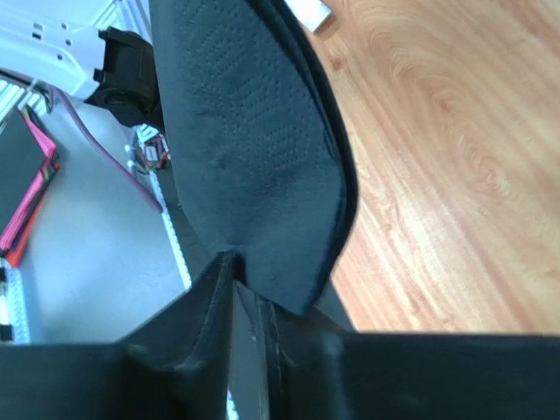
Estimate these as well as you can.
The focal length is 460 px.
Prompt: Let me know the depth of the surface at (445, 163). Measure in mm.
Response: The surface at (445, 163) sits about 409 millimetres away.

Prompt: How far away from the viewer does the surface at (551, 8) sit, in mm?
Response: 388 millimetres, roughly.

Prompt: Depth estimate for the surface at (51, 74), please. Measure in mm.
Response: About 441 millimetres.

